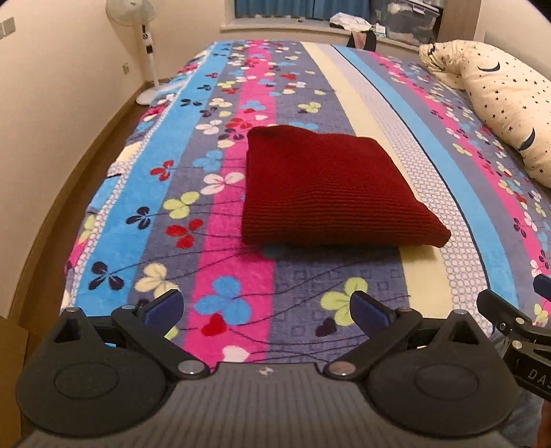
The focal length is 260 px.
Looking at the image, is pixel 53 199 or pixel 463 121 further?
pixel 53 199

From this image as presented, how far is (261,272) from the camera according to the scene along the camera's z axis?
1.216ft

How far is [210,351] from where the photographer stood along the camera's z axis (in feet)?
1.000

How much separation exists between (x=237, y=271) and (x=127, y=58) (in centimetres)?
212.7

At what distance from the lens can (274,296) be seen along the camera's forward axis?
351 mm

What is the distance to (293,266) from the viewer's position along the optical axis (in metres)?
0.376

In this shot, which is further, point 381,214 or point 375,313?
point 381,214

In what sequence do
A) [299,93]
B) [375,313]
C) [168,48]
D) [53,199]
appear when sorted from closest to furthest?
[375,313] < [299,93] < [53,199] < [168,48]

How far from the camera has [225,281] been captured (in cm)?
36.0

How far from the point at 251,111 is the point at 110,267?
54.3 centimetres

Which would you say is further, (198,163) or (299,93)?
(299,93)

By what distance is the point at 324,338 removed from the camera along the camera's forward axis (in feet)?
1.040

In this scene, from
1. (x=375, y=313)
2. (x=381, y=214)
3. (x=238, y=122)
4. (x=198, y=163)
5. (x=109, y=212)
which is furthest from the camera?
(x=238, y=122)

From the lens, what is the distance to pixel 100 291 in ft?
1.101

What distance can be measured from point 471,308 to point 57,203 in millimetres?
1692

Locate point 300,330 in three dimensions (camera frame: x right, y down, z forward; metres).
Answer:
(0.043, 0.133, 0.324)

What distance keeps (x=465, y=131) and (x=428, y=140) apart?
33.8cm

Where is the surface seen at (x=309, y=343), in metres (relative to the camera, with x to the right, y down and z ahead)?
(0.054, 0.149, 0.314)

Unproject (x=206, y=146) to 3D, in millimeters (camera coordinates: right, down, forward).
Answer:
(-141, -193, 559)

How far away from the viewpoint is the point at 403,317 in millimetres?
87

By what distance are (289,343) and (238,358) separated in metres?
0.070

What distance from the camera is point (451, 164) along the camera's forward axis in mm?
569
